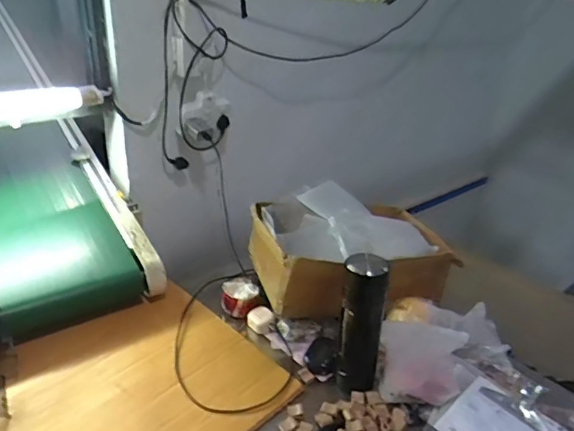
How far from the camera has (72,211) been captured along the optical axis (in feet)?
3.49

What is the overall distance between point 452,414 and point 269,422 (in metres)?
0.28

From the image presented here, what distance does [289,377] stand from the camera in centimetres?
84.3

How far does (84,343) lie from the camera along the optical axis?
0.87 m

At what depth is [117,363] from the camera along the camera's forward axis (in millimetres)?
855

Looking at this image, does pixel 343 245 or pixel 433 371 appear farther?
pixel 343 245

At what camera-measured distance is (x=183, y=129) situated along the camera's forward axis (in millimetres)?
1173

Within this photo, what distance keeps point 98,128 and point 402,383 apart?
3.124 feet

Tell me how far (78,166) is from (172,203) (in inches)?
9.53

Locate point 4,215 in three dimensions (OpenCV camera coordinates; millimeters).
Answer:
(-595, 1, 1031)

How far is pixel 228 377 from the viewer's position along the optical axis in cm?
83.9

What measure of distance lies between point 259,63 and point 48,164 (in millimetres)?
651

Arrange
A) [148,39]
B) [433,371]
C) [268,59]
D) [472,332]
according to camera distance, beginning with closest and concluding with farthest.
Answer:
[433,371], [472,332], [148,39], [268,59]

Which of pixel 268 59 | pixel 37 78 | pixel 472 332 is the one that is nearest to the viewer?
pixel 472 332

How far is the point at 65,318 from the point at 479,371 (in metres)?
0.73

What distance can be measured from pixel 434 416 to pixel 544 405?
181 mm

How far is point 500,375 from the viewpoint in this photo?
2.758 feet

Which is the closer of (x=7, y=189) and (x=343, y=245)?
(x=343, y=245)

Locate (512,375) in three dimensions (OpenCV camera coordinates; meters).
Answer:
(0.388, 0.276, 0.843)

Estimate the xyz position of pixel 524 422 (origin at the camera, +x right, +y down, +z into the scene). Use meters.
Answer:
(0.356, 0.311, 0.734)

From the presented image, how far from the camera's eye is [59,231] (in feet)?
3.34

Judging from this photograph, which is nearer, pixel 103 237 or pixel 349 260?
pixel 349 260

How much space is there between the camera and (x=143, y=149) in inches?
46.19
